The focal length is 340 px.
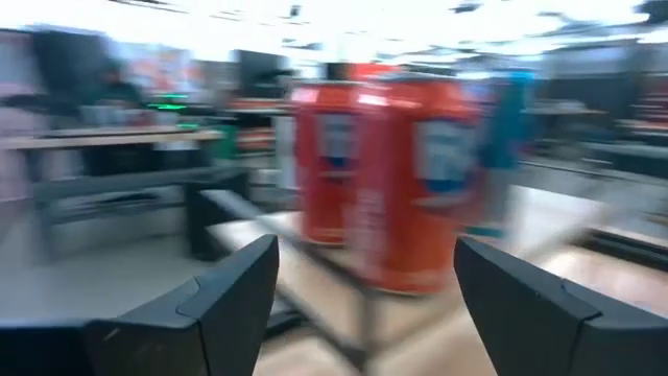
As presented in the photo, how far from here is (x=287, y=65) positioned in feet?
10.282

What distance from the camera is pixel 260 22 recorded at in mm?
3494

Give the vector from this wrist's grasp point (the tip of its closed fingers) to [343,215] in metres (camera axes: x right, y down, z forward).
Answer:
(-0.005, -0.001, 0.144)

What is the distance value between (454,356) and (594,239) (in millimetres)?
487

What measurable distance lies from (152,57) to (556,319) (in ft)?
12.636

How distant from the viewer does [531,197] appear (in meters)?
0.457

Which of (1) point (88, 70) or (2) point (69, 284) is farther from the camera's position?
(1) point (88, 70)

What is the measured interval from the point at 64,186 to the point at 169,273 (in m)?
0.983

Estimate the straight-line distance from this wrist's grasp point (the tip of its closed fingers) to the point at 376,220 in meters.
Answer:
0.080

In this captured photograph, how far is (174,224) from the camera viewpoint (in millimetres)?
2920

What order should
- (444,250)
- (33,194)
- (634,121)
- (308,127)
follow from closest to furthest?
(444,250)
(308,127)
(33,194)
(634,121)

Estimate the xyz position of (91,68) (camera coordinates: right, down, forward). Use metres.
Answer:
(-1.654, -0.827, 2.250)

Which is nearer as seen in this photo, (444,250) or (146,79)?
(444,250)

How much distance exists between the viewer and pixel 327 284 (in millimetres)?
222

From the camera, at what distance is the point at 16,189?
250.7 cm

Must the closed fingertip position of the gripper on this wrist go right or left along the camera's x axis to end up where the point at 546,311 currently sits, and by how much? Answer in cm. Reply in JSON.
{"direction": "right", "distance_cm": 3.1}

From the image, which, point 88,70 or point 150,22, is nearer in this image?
point 88,70

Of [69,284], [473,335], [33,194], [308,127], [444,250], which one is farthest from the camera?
[33,194]

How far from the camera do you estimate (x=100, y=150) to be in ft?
7.667

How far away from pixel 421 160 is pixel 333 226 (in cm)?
10.2

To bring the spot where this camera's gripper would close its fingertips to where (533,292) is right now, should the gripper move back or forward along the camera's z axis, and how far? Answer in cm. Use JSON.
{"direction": "back", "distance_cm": 4.0}

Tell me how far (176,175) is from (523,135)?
2.579 m

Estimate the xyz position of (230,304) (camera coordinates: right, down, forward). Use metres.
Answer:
(-0.022, 0.023, 0.070)

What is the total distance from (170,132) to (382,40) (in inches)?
90.89

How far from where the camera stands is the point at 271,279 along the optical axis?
0.098 m

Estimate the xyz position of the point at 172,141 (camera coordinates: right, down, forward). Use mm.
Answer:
(-1186, -360, 2429)

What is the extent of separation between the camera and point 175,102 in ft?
8.577
